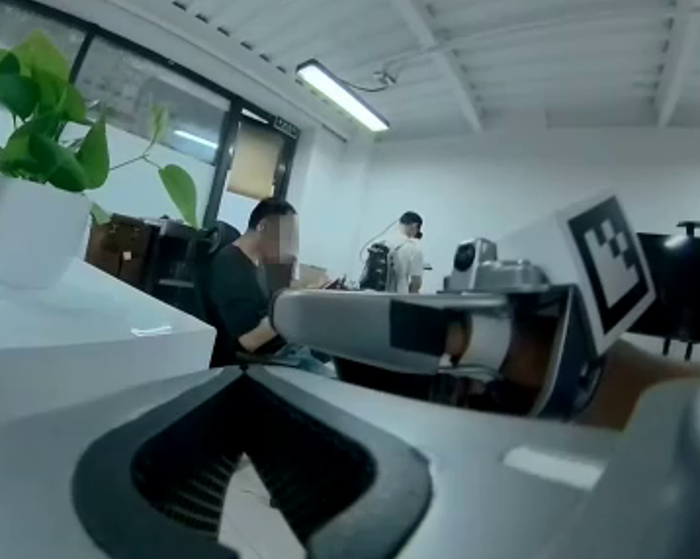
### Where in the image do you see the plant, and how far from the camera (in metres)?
(36,155), 0.12 m

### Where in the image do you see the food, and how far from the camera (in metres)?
No food in view, so I can't say.

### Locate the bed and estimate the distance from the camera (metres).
I can't answer that: there isn't a bed in the photo.

